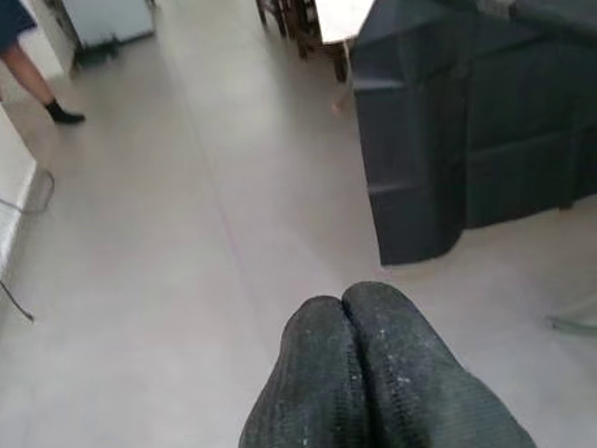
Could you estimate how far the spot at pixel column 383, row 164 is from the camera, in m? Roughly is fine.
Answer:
0.96 m
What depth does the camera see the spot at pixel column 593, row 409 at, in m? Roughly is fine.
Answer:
0.85 m
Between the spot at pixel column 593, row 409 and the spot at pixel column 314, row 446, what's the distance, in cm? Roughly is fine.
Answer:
98 cm
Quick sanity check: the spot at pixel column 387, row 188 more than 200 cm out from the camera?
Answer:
no
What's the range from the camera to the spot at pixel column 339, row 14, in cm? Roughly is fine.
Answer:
119 cm
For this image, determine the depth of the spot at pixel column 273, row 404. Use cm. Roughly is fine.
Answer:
7 cm
